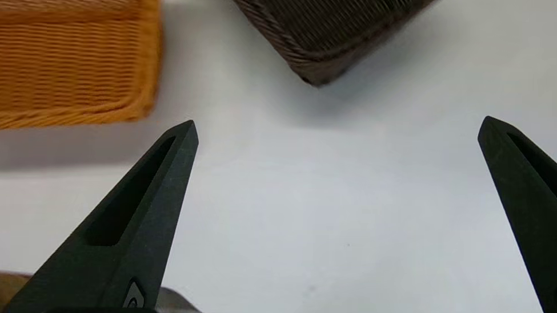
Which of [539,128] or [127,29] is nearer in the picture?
[539,128]

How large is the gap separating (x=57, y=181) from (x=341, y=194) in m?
0.313

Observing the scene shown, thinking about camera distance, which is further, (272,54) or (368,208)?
(272,54)

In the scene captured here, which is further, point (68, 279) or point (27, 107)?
point (27, 107)

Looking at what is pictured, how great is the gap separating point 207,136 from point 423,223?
0.805 feet

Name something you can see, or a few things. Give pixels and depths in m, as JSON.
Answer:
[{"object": "dark basket", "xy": [331, 1], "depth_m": 0.433}]

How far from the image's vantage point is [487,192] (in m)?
0.358

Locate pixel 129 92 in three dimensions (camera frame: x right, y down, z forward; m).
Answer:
(-0.173, -0.076, 0.441)

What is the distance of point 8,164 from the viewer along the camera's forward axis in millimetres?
438

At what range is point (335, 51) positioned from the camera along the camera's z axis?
31.3cm

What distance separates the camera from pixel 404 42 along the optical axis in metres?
0.410

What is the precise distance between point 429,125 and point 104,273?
36.9 centimetres

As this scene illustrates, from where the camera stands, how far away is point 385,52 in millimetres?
410

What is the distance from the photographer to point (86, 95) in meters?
0.446

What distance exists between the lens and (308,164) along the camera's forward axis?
391 millimetres

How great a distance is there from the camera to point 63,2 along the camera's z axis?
0.451 meters

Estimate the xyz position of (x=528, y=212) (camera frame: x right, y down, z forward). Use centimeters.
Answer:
(6.6, 1.5, 9.3)
